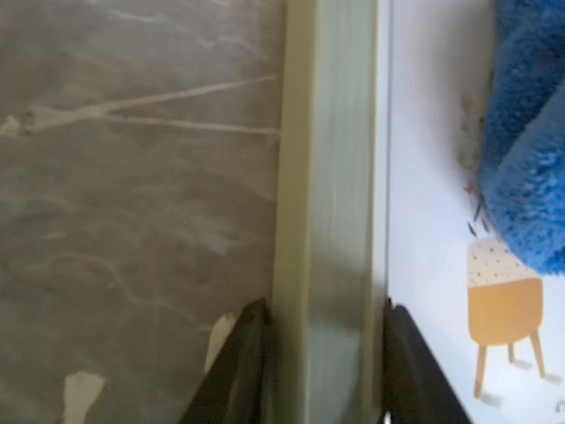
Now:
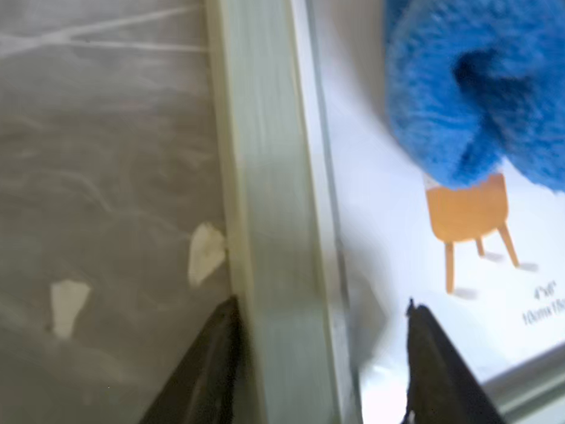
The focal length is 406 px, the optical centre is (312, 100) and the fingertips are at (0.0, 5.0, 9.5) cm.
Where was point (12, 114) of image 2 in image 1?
[41, 193]
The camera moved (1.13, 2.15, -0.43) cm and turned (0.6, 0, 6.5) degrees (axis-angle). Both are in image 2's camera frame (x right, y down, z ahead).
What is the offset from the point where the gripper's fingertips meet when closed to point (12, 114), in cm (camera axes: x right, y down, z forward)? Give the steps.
Same point in image 1: (41, 193)
Lens distortion: small
Without the rotation = (41, 193) rotated by (-0.6, 0, -6.5) degrees = (53, 228)
Disparity in y = 228 - 114 = 114 px
Pixels from centre = 228 - 100 = 128 px
Depth = (focal length × move down - pixels from centre × move ahead) / disparity = (406 × 2.15 - 128 × (-0.43)) / 114 = (872.9 - (-55.04)) / 114 = 927.94 / 114 = 8.1 cm
Right of the camera = (x - centre x) × depth / focal length = (12 - 312) × 8.1 / 406 = -6.0 cm
Down from the camera = (y - centre y) × depth / focal length = (114 - 100) × 8.1 / 406 = 0.3 cm
From the fingertips = (right, down, depth) - fingertips = (-6.0, 0.3, 8.1) - (0.0, 5.0, 9.5) = (-6.0, -4.7, -1.4) cm
Between the fingers? no
